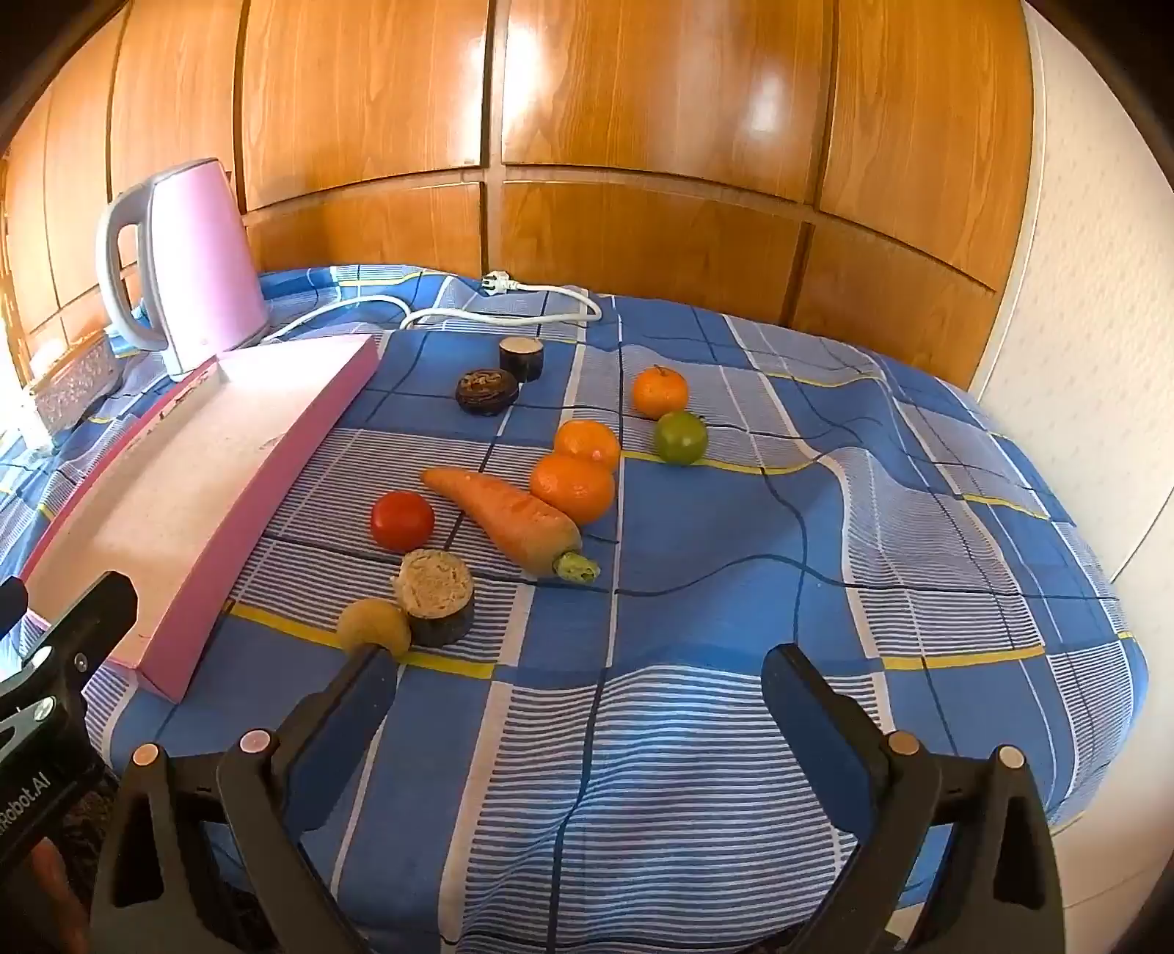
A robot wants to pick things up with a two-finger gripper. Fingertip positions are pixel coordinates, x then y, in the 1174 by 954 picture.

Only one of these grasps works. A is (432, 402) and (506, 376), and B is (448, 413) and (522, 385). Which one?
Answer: B

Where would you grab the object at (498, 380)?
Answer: [[438, 408], [533, 389]]

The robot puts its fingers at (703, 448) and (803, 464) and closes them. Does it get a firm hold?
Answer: No

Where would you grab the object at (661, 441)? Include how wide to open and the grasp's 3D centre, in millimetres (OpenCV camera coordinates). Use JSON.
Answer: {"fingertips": [[643, 430], [716, 464]], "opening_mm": 53, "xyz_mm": [63, -41, 273]}

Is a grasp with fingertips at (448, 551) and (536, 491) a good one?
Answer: Yes

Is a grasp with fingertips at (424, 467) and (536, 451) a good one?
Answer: No

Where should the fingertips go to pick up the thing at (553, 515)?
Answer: [[449, 559], [551, 498]]

